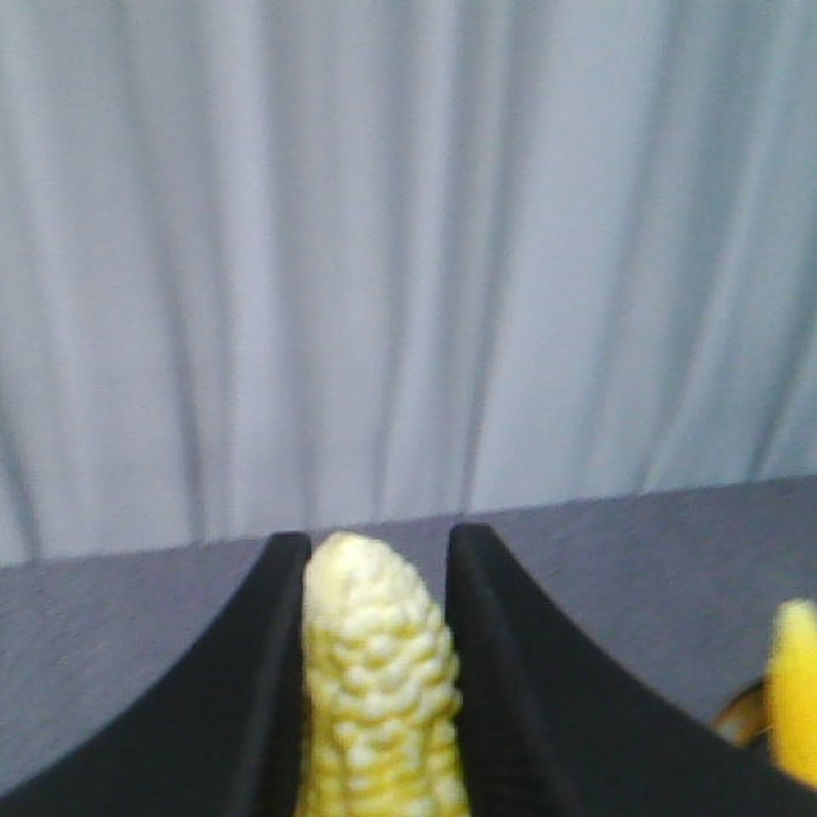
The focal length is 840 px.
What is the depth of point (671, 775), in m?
0.063
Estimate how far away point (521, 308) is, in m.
0.683
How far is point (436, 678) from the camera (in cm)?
7.9
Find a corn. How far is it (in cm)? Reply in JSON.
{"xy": [382, 753], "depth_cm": 8.8}
